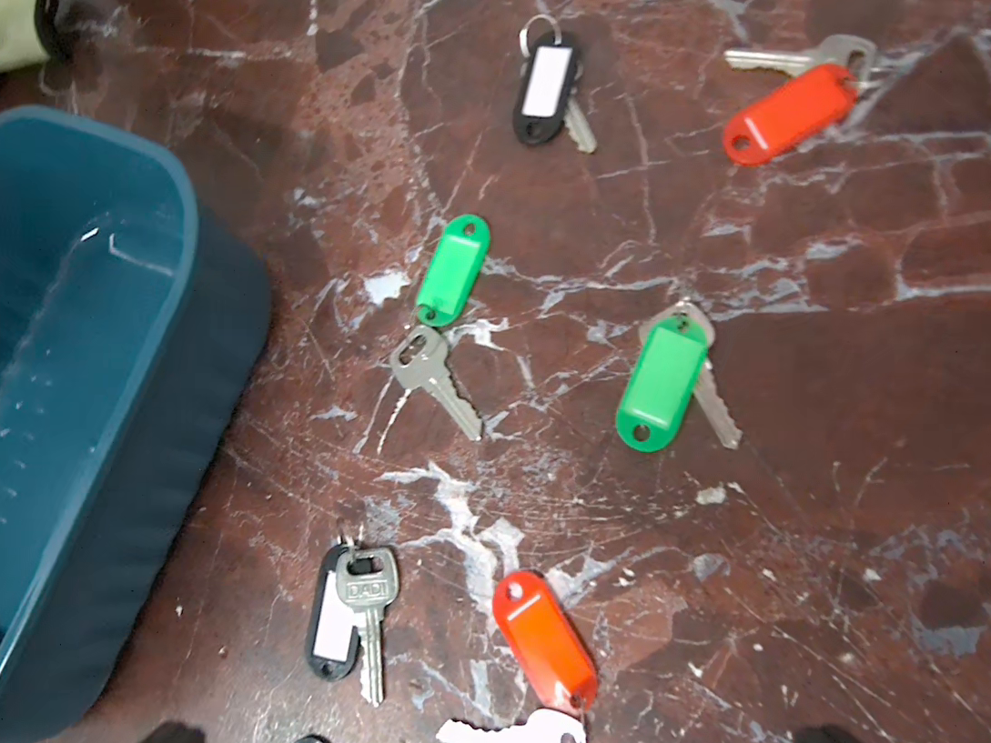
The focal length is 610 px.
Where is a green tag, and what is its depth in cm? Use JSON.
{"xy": [452, 275], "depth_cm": 25.9}
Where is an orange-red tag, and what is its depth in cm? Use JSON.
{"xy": [549, 650], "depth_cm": 21.4}
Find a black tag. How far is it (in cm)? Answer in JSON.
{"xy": [555, 63], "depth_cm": 26.4}
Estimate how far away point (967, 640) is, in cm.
18.4
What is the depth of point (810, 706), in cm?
19.1
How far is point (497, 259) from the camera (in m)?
0.258
